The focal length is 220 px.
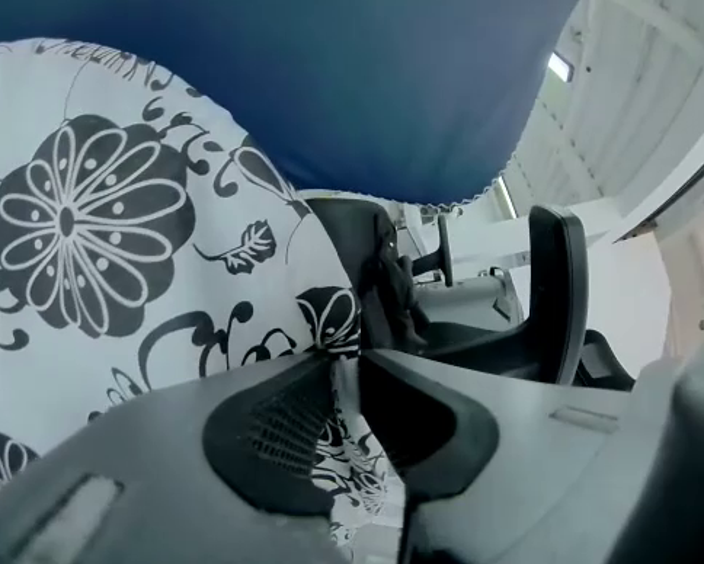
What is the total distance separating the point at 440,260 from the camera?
26.98 inches

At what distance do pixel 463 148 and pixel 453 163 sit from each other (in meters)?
0.014

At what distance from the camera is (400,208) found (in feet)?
4.226

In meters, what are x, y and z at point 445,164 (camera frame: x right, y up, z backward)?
(0.074, 0.089, -0.149)

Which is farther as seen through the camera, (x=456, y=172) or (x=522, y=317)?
(x=522, y=317)

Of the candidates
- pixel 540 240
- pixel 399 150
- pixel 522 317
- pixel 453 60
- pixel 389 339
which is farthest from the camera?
pixel 522 317

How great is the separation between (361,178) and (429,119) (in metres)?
0.068

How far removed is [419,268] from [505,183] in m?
5.058

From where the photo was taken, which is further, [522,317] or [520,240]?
[520,240]

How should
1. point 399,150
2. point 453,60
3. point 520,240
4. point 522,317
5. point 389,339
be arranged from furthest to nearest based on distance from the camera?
1. point 520,240
2. point 522,317
3. point 389,339
4. point 399,150
5. point 453,60

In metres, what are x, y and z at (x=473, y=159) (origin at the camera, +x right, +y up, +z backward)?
(0.097, 0.093, -0.144)

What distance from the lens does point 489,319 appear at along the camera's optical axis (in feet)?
3.857

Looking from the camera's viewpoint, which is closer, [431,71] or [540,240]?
[431,71]

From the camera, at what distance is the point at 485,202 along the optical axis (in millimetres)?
4281

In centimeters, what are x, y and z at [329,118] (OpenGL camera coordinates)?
(-1.3, 10.3, -11.4)

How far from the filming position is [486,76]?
3.57 inches

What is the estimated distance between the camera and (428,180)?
0.161 meters

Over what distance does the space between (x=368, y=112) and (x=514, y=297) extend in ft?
4.730

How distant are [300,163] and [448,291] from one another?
1371 millimetres

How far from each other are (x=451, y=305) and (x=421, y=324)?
0.941m

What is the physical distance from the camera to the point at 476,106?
109mm

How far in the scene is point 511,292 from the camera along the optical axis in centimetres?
117.5

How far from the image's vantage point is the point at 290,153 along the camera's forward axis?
137 mm
